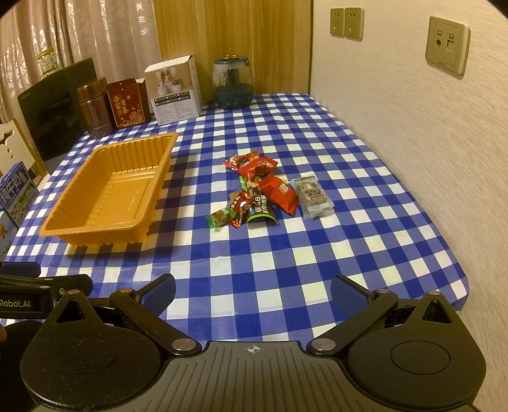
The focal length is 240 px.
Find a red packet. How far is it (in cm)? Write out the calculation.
Position in the image: (272, 186)
Edges: (263, 179), (296, 207)
Size in the image = sqrt((296 - 263)**2 + (207 - 179)**2) = 43 px
Actual size ~ 6.9 cm
Depth = focal length * actual size / size in the image = 240 * 6.9 / 43 = 38.5 cm
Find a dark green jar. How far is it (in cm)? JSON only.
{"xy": [233, 89], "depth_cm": 63.9}
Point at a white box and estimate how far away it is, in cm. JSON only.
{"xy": [173, 92], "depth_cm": 59.1}
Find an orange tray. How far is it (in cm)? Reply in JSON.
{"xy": [106, 205], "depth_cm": 40.9}
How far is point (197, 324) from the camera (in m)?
0.25
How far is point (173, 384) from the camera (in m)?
0.04
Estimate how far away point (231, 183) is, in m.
0.43
